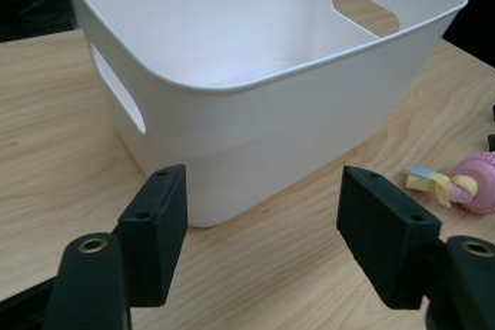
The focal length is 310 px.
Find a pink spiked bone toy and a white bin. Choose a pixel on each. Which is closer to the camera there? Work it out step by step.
Pink spiked bone toy: at (491, 183), depth ≈ 25.8 cm
White bin: at (263, 83), depth ≈ 14.3 cm
Comparison: 14.3 < 25.8
Answer: white bin
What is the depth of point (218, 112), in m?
0.144
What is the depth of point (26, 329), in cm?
6.1
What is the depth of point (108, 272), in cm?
6.0
